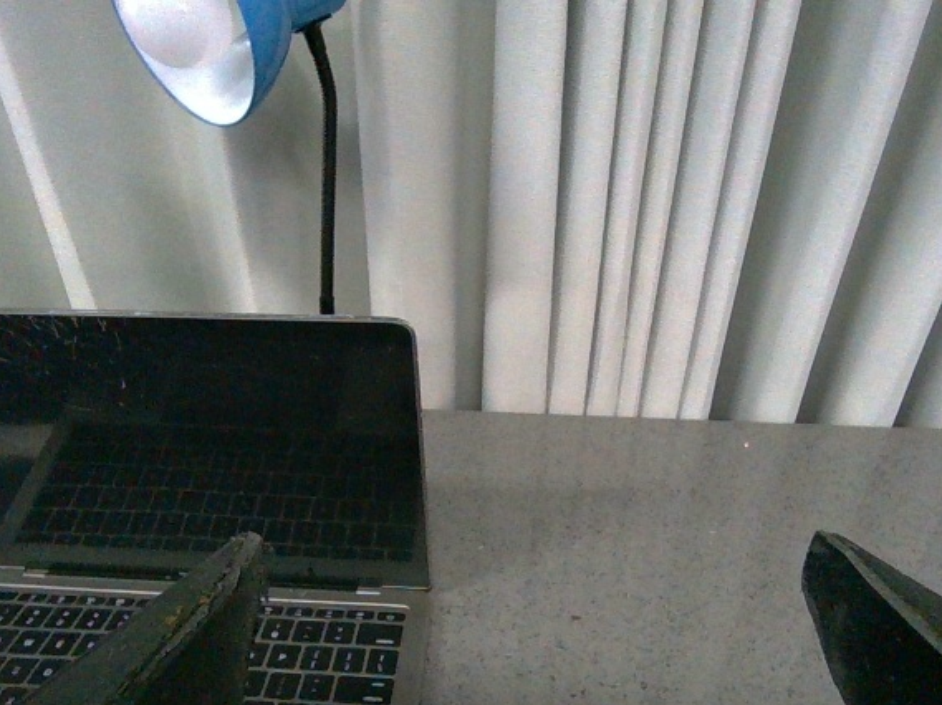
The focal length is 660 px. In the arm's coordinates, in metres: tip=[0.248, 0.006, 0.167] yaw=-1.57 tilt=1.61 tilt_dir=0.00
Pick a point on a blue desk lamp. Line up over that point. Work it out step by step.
Blue desk lamp: pixel (212, 50)
Where the gripper would land: below the picture
Offset right in the picture: about -0.148 m
Offset up in the picture: about 0.328 m
Picture right, in the arm's axes = (cos(yaw), sin(yaw)) = (cos(-1.57), sin(-1.57)) = (0.001, -1.000)
Picture up, in the arm's axes = (-sin(yaw), cos(yaw)) = (1.000, 0.001)
Move = offset right * picture right + offset up * picture up = -0.148 * (0.001, -1.000) + 0.328 * (1.000, 0.001) = (0.328, 0.148) m
Target = tip + move = (0.248, 0.006) + (0.328, 0.148) = (0.576, 0.154) m
Length of the move = sqrt(0.328^2 + 0.148^2) = 0.360 m
Lined up already (within 0.02 m)? 0.360 >= 0.02, so no
